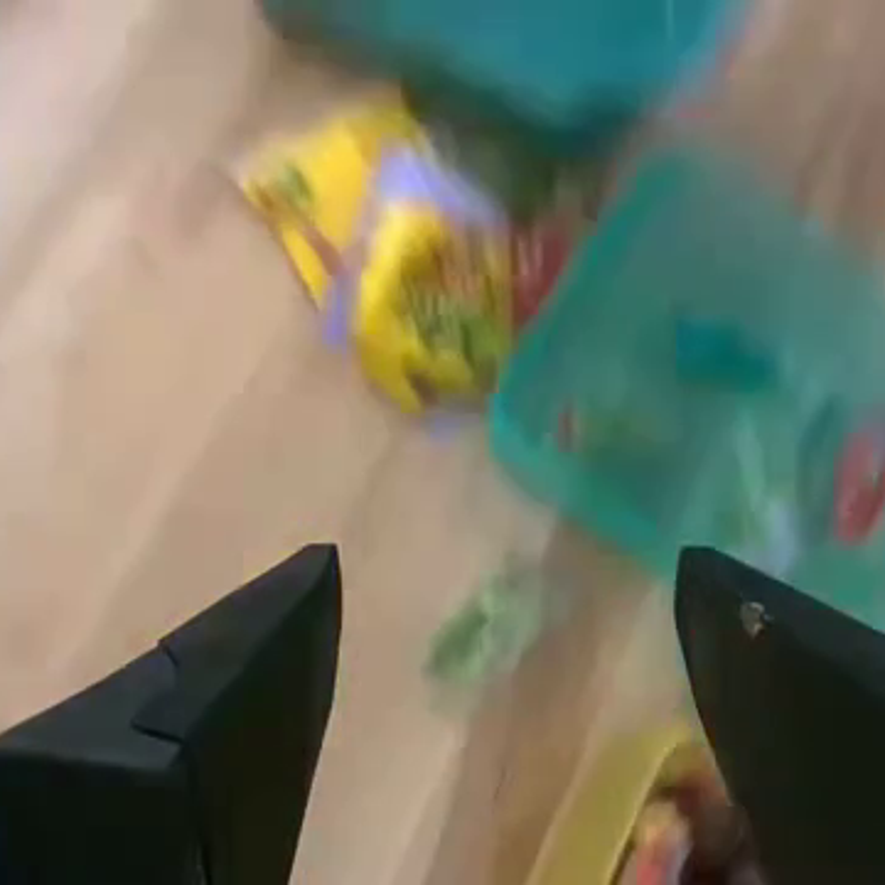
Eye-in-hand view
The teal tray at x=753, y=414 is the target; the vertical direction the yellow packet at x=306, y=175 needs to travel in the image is down.
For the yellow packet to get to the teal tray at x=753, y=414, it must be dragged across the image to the right.
